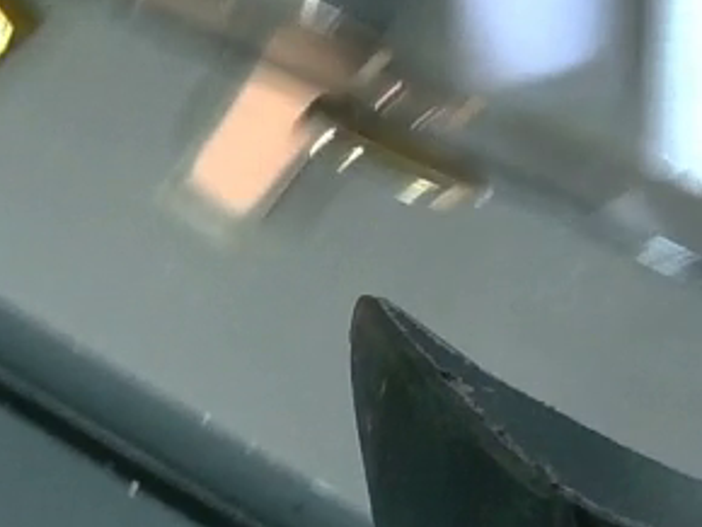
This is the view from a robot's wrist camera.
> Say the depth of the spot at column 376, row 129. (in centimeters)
20.1
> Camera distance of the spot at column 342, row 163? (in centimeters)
31.3
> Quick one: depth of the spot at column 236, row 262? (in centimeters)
32.8
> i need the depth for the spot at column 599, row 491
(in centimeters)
8.3
